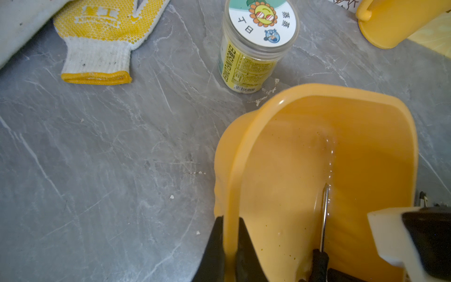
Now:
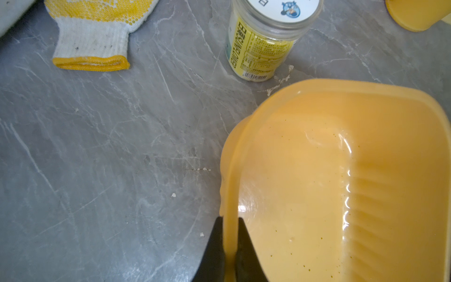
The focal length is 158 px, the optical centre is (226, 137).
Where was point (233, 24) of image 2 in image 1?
[224, 46]
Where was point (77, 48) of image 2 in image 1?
[84, 64]
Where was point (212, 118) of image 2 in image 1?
[207, 126]
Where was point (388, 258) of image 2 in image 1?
[361, 246]
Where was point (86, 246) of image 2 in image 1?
[90, 246]
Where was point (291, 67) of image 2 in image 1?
[277, 80]
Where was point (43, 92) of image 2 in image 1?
[51, 104]
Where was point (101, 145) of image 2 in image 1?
[105, 152]
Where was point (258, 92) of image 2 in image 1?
[248, 103]
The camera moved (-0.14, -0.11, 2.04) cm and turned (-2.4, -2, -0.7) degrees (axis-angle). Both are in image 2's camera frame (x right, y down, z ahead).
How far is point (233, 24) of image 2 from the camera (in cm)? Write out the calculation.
In image 1: (224, 46)
Lens distortion: small, but non-square pixels can throw off triangulation
Estimated depth ≈ 15.6 cm
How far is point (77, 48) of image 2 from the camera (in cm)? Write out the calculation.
In image 1: (84, 64)
Lens distortion: small, but non-square pixels can throw off triangulation
Estimated depth ≈ 16.8 cm
